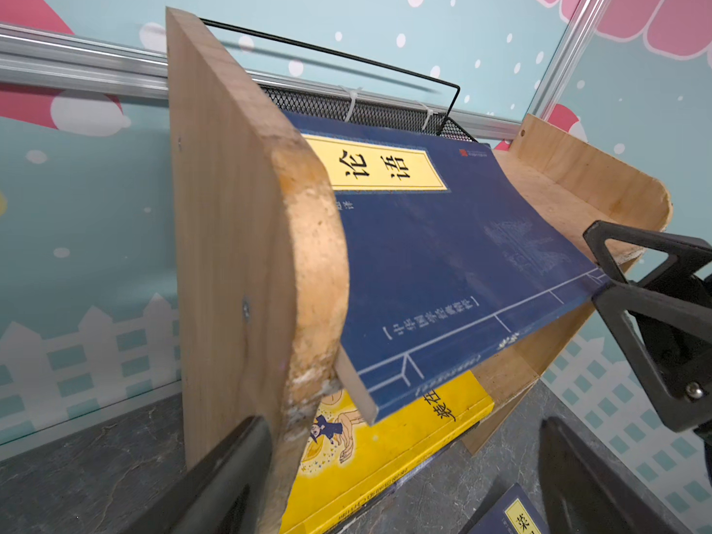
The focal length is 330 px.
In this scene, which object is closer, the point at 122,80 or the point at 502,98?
the point at 122,80

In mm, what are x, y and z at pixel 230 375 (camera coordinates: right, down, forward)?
(-56, 46, 163)

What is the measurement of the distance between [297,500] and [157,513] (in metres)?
0.17

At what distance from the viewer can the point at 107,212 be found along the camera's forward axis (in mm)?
377

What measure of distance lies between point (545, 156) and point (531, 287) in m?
0.31

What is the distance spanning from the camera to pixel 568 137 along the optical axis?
353 mm

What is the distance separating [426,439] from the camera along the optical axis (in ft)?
0.87

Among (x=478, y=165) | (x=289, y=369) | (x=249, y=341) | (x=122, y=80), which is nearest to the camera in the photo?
(x=289, y=369)

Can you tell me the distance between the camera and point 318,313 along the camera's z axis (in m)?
0.09

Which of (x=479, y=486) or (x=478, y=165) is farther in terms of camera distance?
(x=479, y=486)

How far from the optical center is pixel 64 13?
277 mm

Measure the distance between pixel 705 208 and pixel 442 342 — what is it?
67.6 centimetres

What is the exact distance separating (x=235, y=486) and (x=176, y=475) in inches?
18.17

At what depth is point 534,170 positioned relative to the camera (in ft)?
1.25

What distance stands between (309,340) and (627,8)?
2.620 feet

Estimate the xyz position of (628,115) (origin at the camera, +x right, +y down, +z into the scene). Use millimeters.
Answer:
(514, -266, 533)

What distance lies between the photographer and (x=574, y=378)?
0.70 m

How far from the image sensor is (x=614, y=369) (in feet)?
2.05

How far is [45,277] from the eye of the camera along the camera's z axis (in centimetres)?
38.6

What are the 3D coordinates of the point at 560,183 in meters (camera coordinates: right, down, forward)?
(0.254, -0.097, 0.365)

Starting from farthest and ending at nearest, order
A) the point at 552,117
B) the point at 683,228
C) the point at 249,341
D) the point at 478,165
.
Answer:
the point at 552,117, the point at 683,228, the point at 478,165, the point at 249,341

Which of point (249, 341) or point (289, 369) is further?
point (249, 341)

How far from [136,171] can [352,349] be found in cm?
36.7
